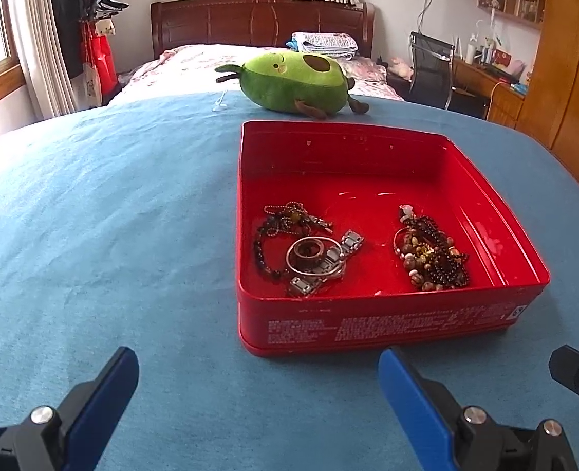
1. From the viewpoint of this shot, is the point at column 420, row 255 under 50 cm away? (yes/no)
Yes
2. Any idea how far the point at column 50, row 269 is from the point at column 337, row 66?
52.6 cm
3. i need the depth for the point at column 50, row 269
24.2 cm
